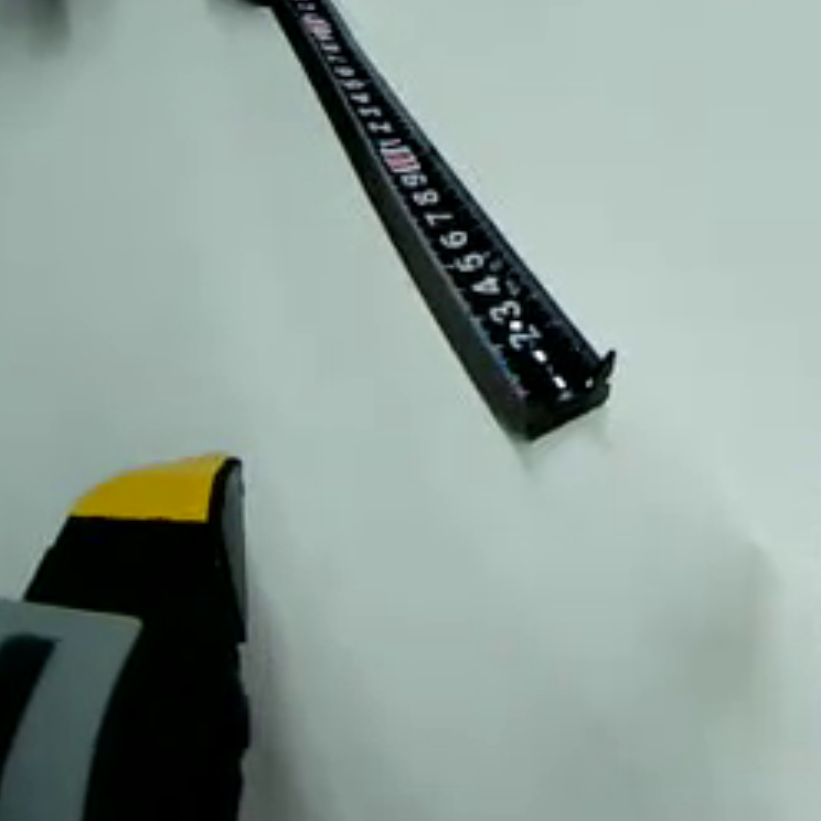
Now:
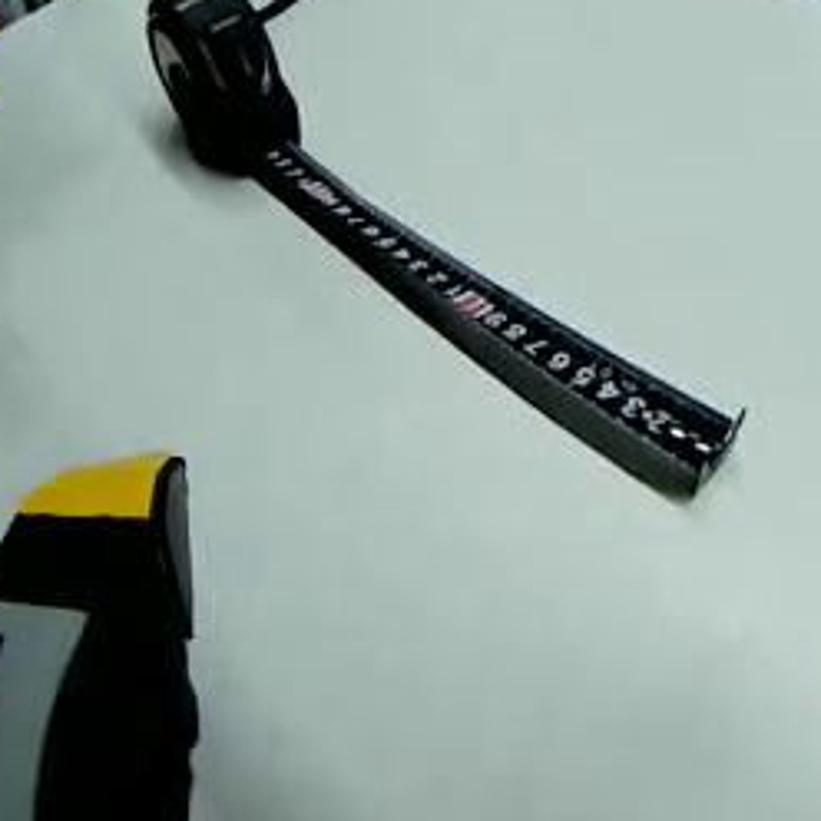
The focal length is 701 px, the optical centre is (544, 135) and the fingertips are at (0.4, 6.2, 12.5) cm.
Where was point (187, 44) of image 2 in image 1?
out of view
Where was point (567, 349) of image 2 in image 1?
[469, 229]
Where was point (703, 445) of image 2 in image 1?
[560, 379]
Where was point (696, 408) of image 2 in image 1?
[570, 334]
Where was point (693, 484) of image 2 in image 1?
[534, 423]
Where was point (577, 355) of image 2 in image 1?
[476, 239]
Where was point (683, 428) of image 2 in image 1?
[547, 353]
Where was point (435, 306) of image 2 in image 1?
[366, 155]
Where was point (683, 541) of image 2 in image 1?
[513, 486]
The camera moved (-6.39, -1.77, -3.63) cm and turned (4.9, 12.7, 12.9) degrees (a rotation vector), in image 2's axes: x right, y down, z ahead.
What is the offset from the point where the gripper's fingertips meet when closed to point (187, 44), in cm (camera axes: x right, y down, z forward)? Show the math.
Same point in image 1: out of view, so can't triangulate
Estimated depth ≈ 29.0 cm
Right of the camera ≈ -16.4 cm
Down from the camera ≈ -4.1 cm
Offset = (right, down, depth) - fingertips = (-16.4, -4.1, 29.0) - (0.4, 6.2, 12.5) = (-16.8, -10.3, 16.5) cm
Would the fingertips close on that exact spot? no
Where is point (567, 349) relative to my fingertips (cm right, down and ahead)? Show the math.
Same point in image 1: (469, 229)
Lens distortion: small
Corrected for the turn = (469, 229) rotated by (-4.9, -12.7, -12.9) degrees = (336, 330)
Shift in x = 336 - 567 = -231 px
Pixels from centre = 336 - 544 = -208 px
Depth = (focal length * move right - pixels from centre * move ahead) / shift = (701 * (-6.39) - (-208) * (-3.63)) / (-231) = (-4479.39 - 755.04) / (-231) = -5234.43 / (-231) = 22.7 cm
Right of the camera ≈ 0.8 cm
Down from the camera ≈ 7.2 cm
Offset = (right, down, depth) - fingertips = (0.8, 7.2, 22.7) - (0.4, 6.2, 12.5) = (0.4, 1.0, 10.2) cm
Would the fingertips close on that exact spot? no
